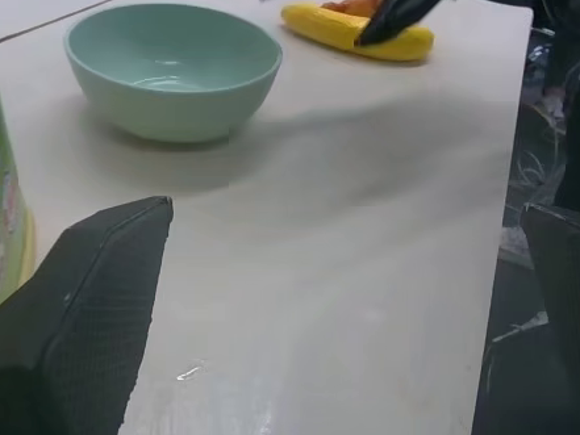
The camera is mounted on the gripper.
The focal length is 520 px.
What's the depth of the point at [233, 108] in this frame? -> The depth is 11.6 inches.
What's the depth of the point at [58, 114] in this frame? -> The depth is 12.6 inches.
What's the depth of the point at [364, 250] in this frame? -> The depth is 10.5 inches.
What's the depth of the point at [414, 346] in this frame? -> The depth is 8.9 inches.
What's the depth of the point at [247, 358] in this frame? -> The depth is 8.3 inches.
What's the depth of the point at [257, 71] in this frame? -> The depth is 13.7 inches.
